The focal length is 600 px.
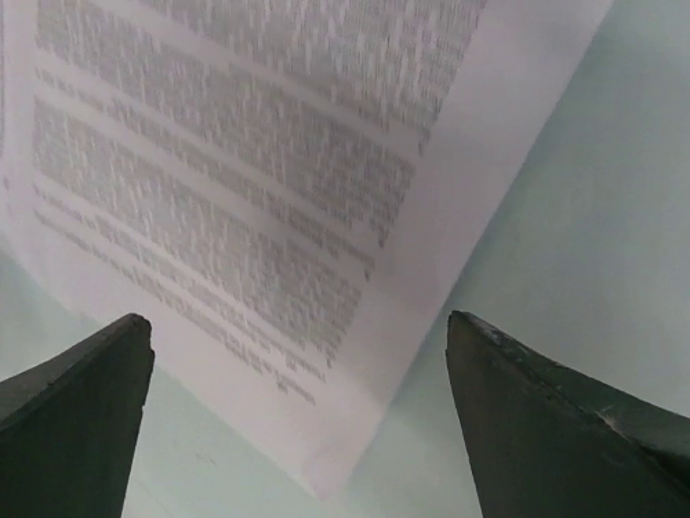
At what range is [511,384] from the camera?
108mm

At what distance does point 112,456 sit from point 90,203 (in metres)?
0.184

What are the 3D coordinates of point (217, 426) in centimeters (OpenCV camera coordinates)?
(-6.2, 8.0, 28.4)

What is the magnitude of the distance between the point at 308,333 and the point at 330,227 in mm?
47

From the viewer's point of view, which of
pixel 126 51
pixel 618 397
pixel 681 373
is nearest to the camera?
pixel 618 397

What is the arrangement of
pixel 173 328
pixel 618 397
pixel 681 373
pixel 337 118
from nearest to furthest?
1. pixel 618 397
2. pixel 681 373
3. pixel 337 118
4. pixel 173 328

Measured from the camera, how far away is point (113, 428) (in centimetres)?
11.7

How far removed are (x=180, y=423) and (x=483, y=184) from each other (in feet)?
0.669

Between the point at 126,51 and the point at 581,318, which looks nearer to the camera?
the point at 581,318

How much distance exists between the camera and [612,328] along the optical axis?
0.172 m

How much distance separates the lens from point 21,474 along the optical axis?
0.077 m

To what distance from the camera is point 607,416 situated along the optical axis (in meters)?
0.085

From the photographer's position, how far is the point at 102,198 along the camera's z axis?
10.43 inches

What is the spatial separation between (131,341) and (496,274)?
108 millimetres

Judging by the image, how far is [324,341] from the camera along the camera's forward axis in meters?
0.229

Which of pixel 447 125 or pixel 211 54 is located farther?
pixel 211 54

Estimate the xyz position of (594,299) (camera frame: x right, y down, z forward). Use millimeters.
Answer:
(69, 11, 172)

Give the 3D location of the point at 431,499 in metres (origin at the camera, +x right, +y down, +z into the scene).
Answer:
(0.032, 0.091, 0.230)

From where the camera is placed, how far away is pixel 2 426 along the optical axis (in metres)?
0.076

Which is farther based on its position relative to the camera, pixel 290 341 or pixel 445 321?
pixel 290 341

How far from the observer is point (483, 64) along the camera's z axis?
0.162 metres

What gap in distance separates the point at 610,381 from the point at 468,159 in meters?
0.076

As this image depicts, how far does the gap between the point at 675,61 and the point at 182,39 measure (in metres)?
0.155
